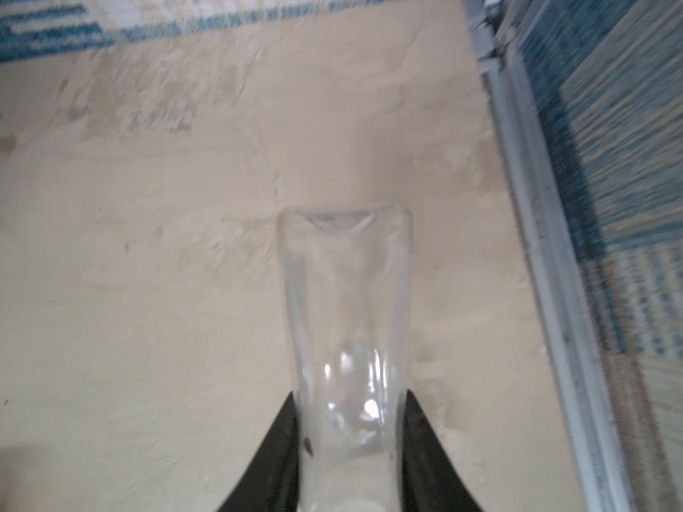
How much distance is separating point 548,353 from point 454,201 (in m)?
0.111

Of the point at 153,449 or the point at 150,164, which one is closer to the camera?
the point at 153,449

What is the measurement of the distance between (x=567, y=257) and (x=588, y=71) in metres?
0.129

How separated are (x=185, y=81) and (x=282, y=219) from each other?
0.134 m

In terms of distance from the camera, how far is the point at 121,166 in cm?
21.9

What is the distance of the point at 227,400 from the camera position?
18.8 centimetres

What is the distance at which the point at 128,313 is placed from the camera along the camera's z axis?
0.659 feet

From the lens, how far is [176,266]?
204 millimetres

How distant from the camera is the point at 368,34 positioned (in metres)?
0.227

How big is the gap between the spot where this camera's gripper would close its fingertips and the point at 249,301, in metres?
0.123

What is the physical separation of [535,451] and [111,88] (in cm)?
38.5

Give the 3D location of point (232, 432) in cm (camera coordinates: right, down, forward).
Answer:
(-6.8, 10.4, 18.5)

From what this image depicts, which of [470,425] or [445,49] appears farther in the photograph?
[445,49]

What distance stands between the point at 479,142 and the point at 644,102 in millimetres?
91

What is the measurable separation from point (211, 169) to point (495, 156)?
0.681ft

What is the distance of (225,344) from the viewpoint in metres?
0.194

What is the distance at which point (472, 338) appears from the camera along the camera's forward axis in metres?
0.186

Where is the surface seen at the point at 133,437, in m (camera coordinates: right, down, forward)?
(-0.131, 0.107, 0.188)

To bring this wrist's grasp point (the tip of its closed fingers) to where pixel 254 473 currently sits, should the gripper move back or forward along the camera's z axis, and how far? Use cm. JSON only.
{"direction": "back", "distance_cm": 2.9}

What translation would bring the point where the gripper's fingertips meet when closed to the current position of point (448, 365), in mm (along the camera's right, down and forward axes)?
(67, 16, 89)

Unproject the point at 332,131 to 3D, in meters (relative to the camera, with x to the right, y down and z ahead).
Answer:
(-0.007, -0.087, 0.215)

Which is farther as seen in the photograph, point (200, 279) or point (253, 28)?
point (253, 28)

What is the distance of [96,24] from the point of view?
0.794 ft

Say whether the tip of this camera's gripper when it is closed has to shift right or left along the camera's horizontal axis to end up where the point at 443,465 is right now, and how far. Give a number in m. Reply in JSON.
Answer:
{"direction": "right", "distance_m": 0.021}

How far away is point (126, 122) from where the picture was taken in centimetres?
22.5
